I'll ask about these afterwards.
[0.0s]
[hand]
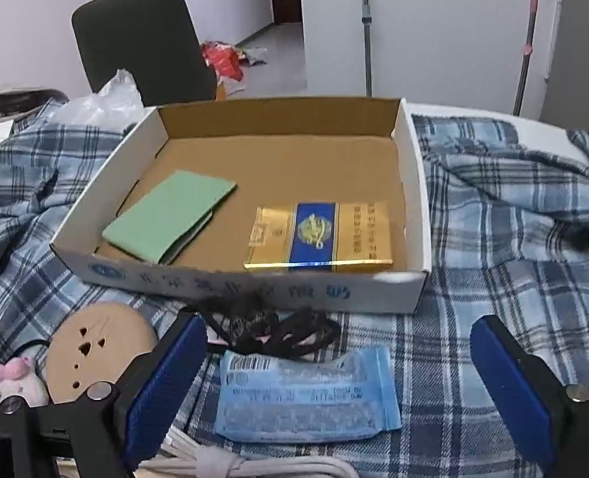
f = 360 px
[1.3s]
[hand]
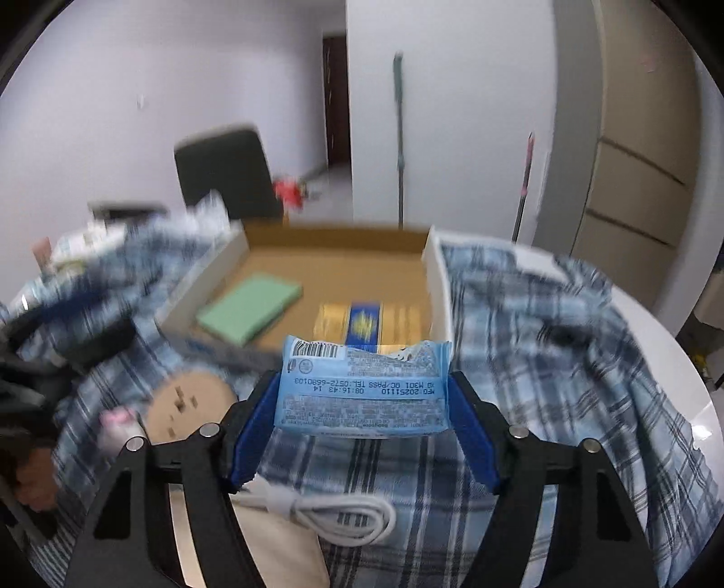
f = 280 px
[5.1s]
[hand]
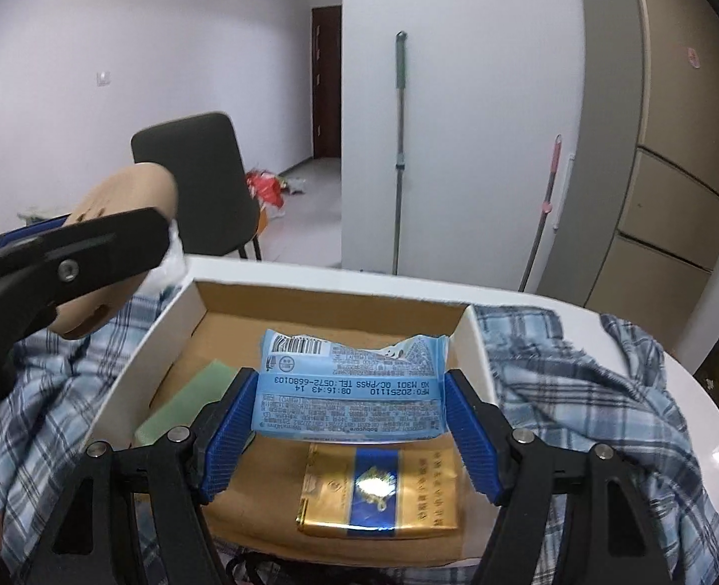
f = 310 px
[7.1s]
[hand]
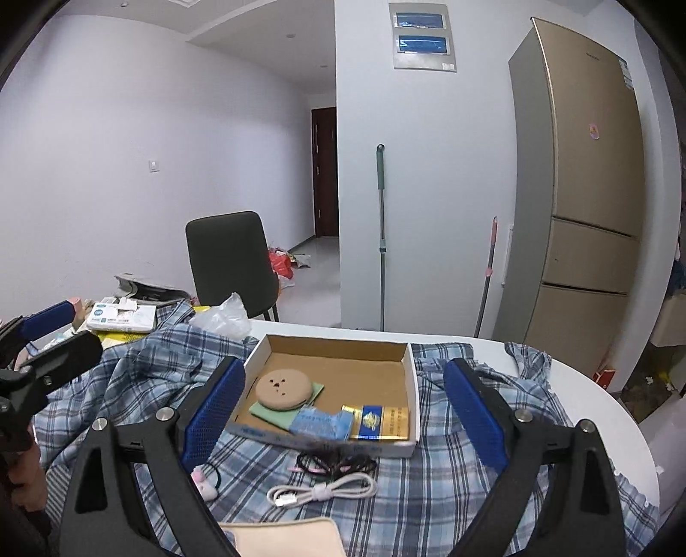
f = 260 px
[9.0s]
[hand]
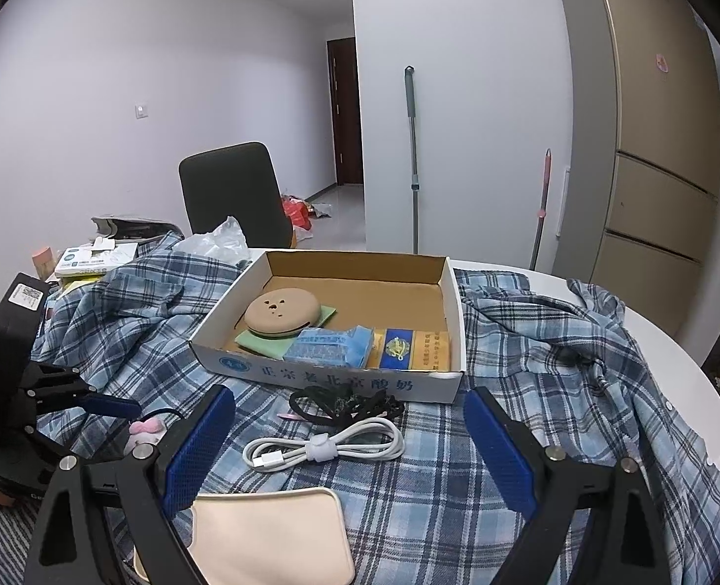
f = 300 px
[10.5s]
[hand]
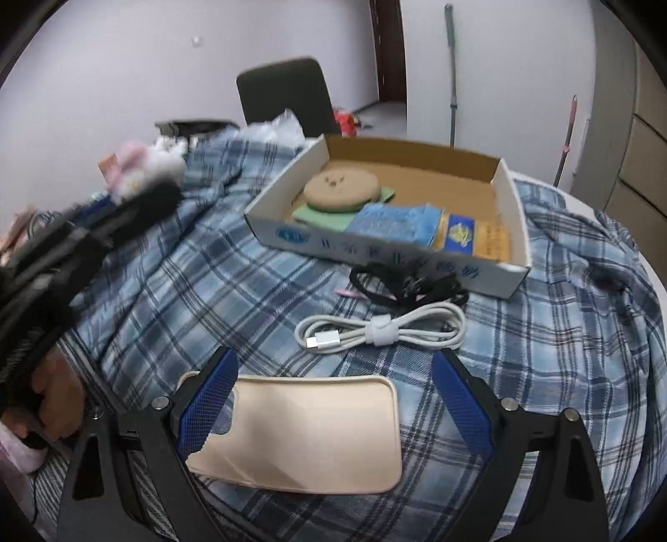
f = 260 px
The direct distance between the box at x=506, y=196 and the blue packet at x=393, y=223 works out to 15 centimetres.
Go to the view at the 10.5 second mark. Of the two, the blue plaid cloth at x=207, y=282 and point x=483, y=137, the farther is point x=483, y=137.
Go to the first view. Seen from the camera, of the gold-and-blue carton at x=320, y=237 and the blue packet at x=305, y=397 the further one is the gold-and-blue carton.
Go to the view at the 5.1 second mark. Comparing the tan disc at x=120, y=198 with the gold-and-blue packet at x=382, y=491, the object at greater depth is the gold-and-blue packet.
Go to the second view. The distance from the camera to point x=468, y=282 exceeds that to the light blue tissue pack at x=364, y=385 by 18 centimetres.
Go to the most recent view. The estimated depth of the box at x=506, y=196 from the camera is 22 centimetres.
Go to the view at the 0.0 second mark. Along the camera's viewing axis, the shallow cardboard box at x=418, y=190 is 20 centimetres out.
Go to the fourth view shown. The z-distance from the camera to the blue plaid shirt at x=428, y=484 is 22 centimetres.
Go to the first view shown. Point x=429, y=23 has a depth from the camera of 102 centimetres.
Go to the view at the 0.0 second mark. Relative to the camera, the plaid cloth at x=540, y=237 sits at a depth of 21 centimetres.
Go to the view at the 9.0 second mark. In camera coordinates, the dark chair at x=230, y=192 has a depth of 99 centimetres.
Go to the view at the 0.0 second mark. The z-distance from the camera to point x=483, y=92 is 112 centimetres.
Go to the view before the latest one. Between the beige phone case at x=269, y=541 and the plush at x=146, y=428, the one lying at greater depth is the plush.
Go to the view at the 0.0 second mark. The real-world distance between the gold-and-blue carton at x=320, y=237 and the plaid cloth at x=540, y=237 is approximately 16 centimetres.
